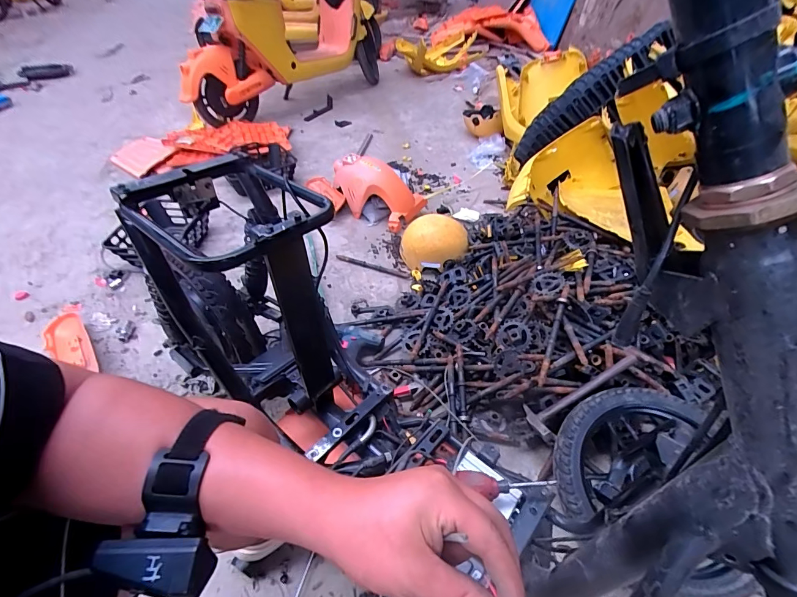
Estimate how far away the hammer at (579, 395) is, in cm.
87.3
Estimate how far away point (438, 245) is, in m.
1.299
